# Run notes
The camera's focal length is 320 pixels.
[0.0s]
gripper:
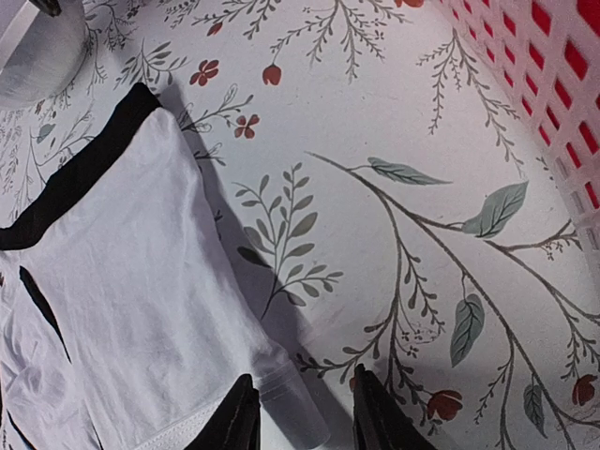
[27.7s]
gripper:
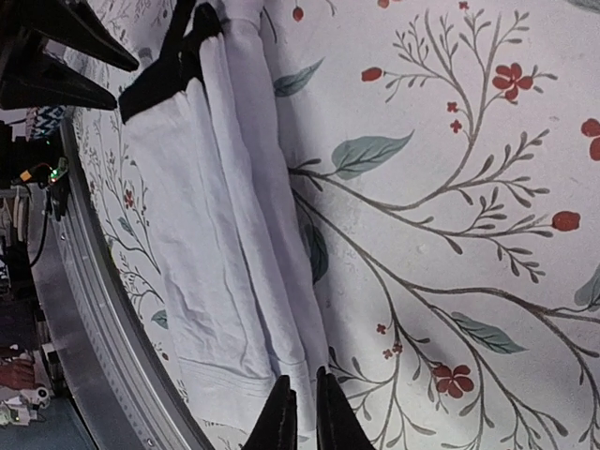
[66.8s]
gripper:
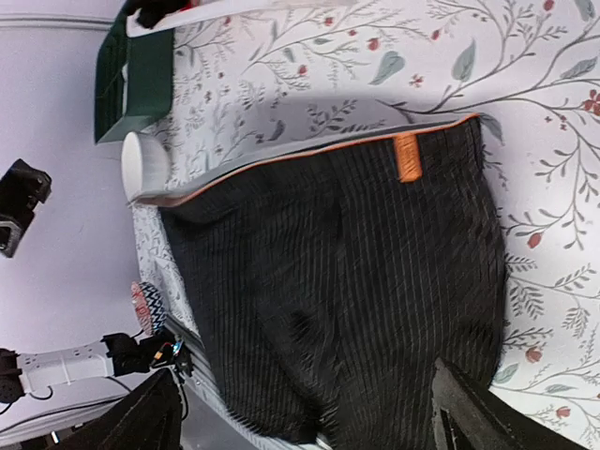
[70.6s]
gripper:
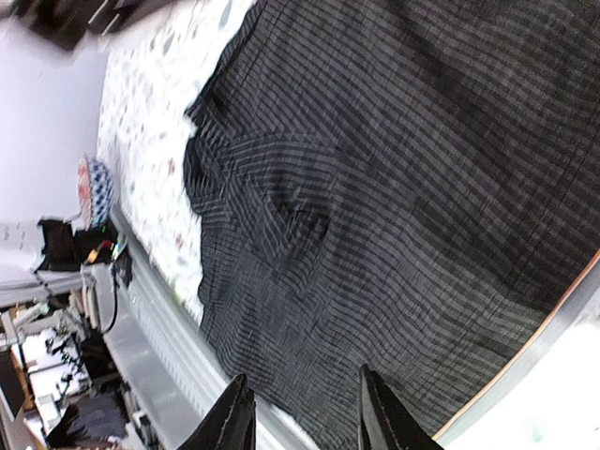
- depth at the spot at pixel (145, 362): 0.51 meters
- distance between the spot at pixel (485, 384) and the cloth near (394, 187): 0.11 meters
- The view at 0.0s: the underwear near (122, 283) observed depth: 0.13 meters
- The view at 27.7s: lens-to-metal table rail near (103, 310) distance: 0.28 meters
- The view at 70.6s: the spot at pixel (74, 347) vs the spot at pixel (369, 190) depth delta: 2.62 meters
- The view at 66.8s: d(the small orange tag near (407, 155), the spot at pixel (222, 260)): 0.17 meters
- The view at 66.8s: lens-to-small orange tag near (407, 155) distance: 0.18 meters
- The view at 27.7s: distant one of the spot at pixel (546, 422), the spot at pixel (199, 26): The spot at pixel (199, 26)
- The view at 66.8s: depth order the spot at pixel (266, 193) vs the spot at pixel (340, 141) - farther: The spot at pixel (266, 193)
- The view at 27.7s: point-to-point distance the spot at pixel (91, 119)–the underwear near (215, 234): 0.26 meters
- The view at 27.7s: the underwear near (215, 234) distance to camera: 0.13 meters
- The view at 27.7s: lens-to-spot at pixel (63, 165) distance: 0.31 meters
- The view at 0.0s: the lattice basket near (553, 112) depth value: 0.06 meters
